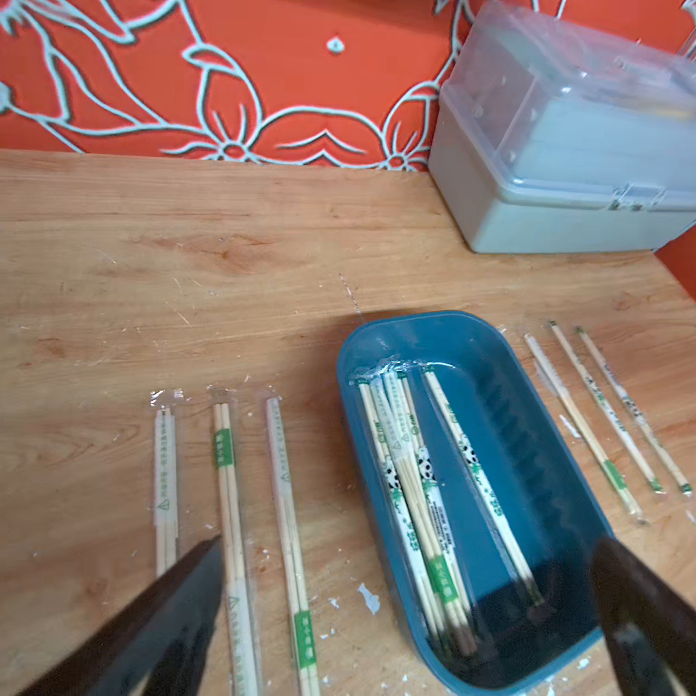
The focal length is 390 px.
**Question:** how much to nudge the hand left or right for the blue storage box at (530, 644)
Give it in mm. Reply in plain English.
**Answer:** Close to 92 mm to the right.

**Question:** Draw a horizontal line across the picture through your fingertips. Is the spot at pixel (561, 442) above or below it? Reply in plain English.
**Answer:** The spot at pixel (561, 442) appears above the fingertips in the picture.

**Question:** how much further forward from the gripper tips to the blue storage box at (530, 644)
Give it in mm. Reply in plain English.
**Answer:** 93 mm ahead.

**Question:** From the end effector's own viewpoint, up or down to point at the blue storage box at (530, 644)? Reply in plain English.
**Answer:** Down, as the camera sees it.

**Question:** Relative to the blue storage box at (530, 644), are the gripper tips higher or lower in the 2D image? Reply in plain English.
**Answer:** In the 2D image, the gripper tips appear higher than the blue storage box at (530, 644).

